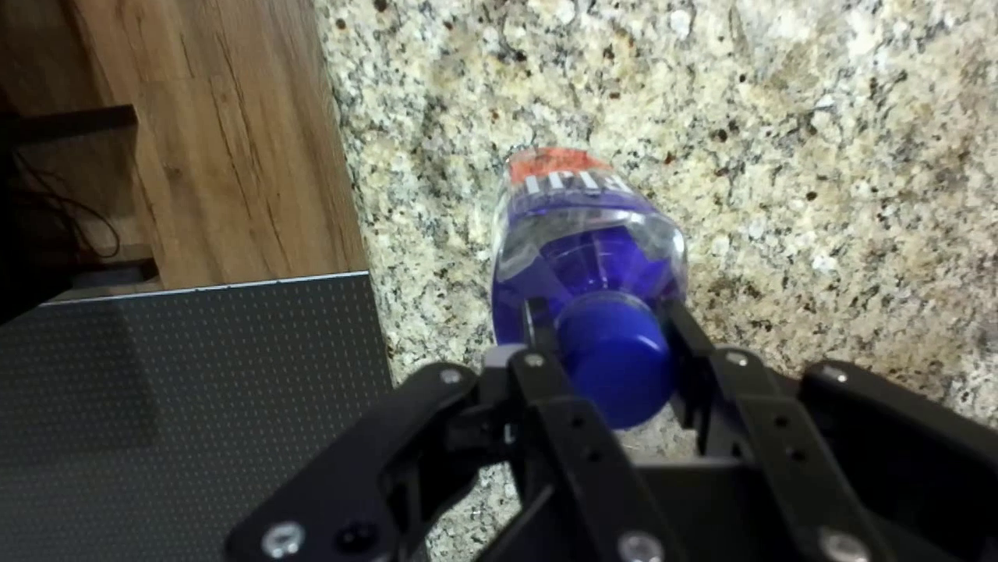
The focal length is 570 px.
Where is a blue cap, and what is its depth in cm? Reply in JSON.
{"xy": [611, 340], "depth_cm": 13.4}
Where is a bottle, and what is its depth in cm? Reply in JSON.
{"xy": [587, 247], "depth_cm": 16.8}
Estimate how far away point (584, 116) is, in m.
0.292
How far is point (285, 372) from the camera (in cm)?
134.2
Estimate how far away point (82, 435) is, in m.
1.437
